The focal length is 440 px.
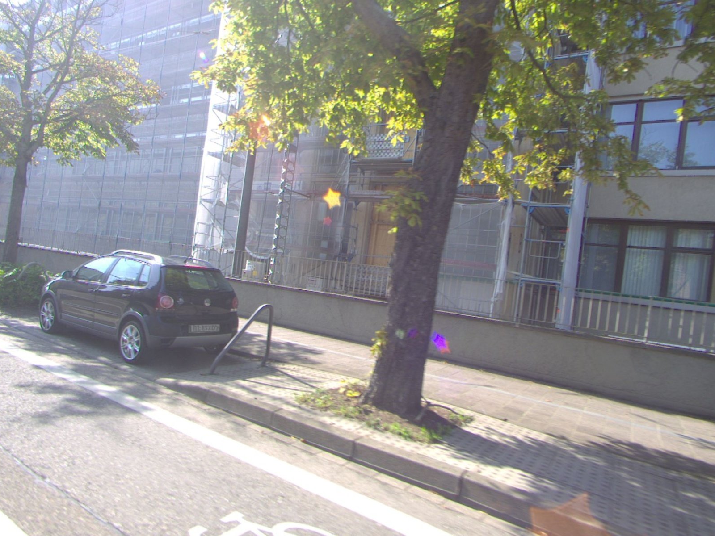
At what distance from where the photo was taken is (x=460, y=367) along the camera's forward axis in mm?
8199

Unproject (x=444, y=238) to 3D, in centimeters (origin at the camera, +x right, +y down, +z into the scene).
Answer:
(94, -30, 473)

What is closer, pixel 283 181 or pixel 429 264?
pixel 429 264

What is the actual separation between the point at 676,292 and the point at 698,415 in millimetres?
9823

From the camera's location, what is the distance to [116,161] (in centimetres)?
2937

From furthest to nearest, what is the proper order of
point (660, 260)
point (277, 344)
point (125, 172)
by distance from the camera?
1. point (125, 172)
2. point (660, 260)
3. point (277, 344)

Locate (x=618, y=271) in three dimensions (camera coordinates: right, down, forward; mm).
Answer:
(9114, 130, 15183)

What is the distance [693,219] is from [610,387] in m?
10.2

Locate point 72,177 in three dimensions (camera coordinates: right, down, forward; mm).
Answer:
(-20520, -6282, 32423)

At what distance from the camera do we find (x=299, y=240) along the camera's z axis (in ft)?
60.0

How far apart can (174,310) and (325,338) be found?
4.18 m

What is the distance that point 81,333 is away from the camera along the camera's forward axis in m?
7.95

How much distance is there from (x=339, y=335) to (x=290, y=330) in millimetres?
1291

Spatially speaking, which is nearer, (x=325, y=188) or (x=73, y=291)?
(x=73, y=291)

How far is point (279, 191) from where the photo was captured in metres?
17.5

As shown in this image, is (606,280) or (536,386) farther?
(606,280)

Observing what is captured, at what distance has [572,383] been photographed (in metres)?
7.46

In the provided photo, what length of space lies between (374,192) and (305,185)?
4.18 metres

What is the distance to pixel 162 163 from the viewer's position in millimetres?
26756

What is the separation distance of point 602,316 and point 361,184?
9699 mm

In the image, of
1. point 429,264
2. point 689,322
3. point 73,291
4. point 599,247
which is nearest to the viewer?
point 429,264

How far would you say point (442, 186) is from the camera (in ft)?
15.3

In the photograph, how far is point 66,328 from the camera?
810cm
